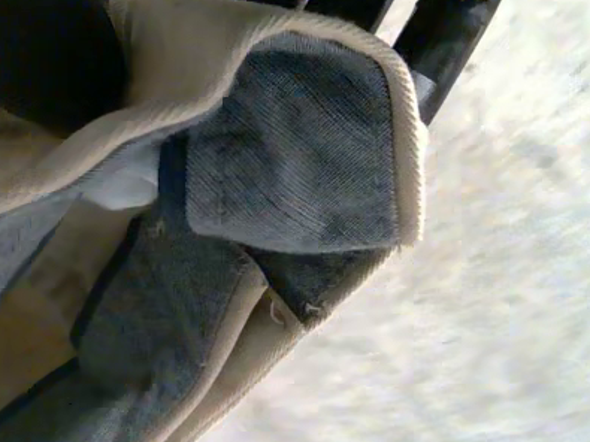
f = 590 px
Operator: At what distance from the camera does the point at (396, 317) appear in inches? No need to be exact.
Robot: 26 inches.
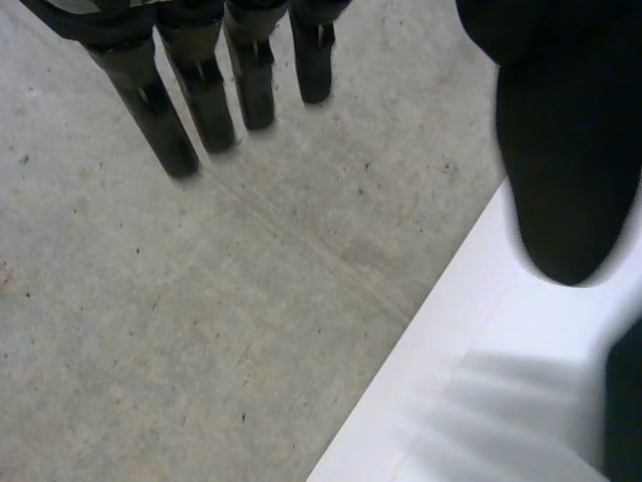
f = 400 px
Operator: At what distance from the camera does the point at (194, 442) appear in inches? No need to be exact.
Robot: 17 inches.
